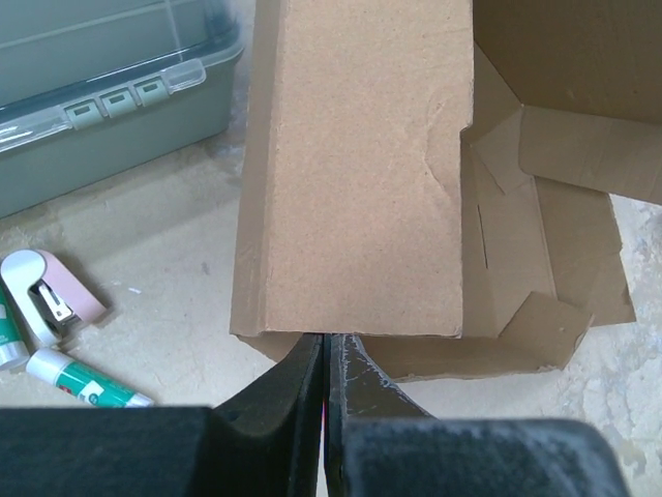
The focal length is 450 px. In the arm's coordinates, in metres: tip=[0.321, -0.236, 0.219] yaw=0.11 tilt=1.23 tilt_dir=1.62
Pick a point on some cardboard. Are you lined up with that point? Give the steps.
Cardboard: pixel (351, 228)
Going straight down, the gripper lands at: (333, 324)
Gap right in the image ≈ -0.002 m
Gap up in the image ≈ 0.017 m
Image right, in the arm's axes = (cos(yaw), sin(yaw)) = (cos(0.11), sin(0.11)) = (0.994, 0.110)
Image up, in the arm's axes = (-sin(yaw), cos(yaw)) = (-0.110, 0.994)
Move = gap right * image right + gap up * image up = -0.002 * (0.994, 0.110) + 0.017 * (-0.110, 0.994) = (-0.004, 0.017) m
New position = tip + move = (0.321, -0.236) + (-0.004, 0.017) = (0.317, -0.219) m
Length of the move = sqrt((-0.004)^2 + 0.017^2) = 0.017 m
Lined up (within 0.02 m)? 0.017 < 0.02, so yes
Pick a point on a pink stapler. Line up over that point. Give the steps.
Pink stapler: pixel (49, 294)
Going straight down, the gripper lands at: (333, 324)
Gap right in the image ≈ -0.172 m
Gap up in the image ≈ 0.052 m
Image right, in the arm's axes = (cos(yaw), sin(yaw)) = (cos(0.11), sin(0.11)) = (0.994, 0.110)
Image up, in the arm's axes = (-sin(yaw), cos(yaw)) = (-0.110, 0.994)
Move = gap right * image right + gap up * image up = -0.172 * (0.994, 0.110) + 0.052 * (-0.110, 0.994) = (-0.177, 0.033) m
New position = tip + move = (0.321, -0.236) + (-0.177, 0.033) = (0.144, -0.203) m
Length of the move = sqrt((-0.177)^2 + 0.033^2) = 0.180 m
Already lined up (within 0.02 m)? 0.180 >= 0.02, so no
